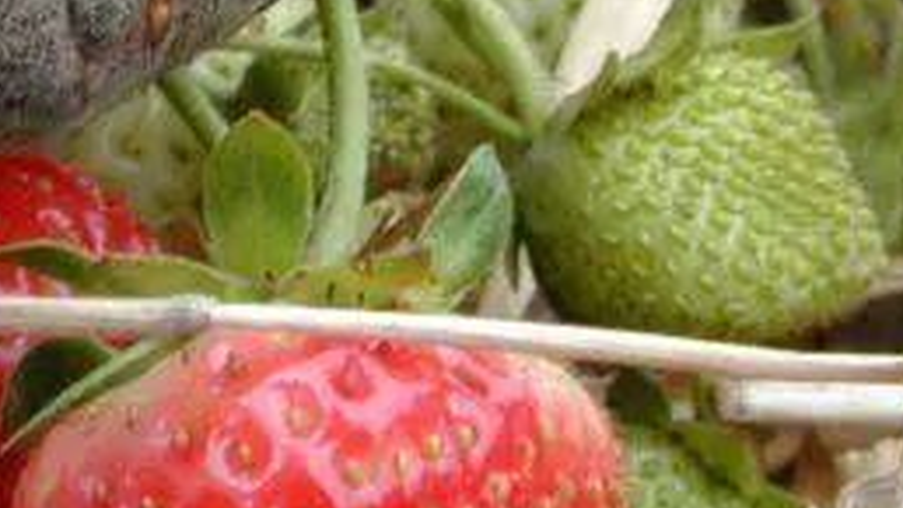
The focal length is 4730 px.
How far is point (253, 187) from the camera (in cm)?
23.3
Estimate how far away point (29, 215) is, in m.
0.246
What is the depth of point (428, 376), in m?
0.228
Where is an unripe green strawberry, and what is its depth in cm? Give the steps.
Position in the image: (701, 204)
Opposite edges: (516, 183), (876, 225)
Apparent size = √((876 − 516)² + (225 − 183)²) = 362 px
Actual size ≈ 2.0 cm
Distance = focal length × actual size ÷ apparent size = 4730 × 2.0 ÷ 362 = 26.1 cm
